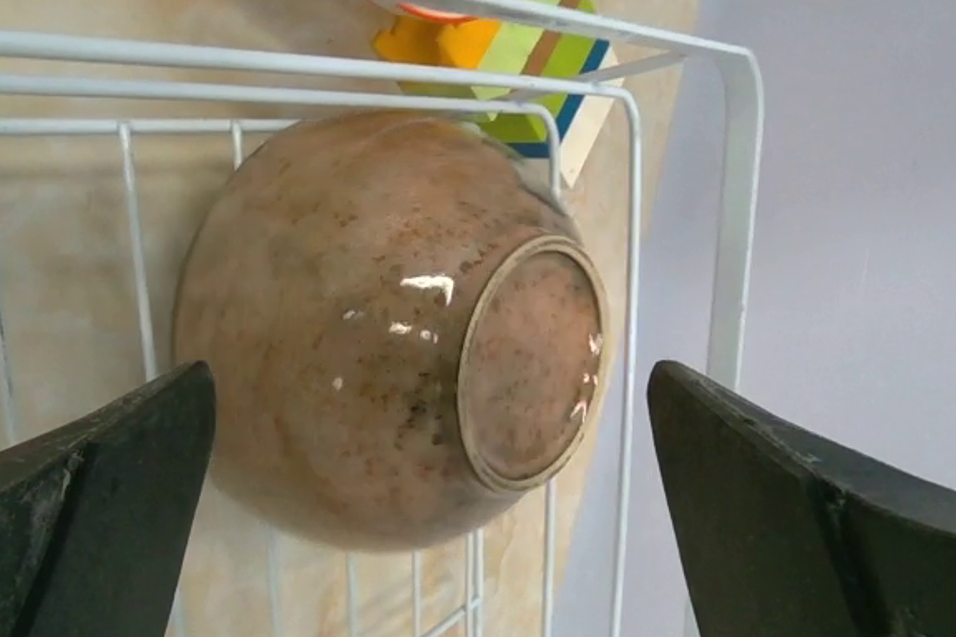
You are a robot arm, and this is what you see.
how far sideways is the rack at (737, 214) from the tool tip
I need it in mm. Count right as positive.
90
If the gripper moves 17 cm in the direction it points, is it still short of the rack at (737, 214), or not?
No
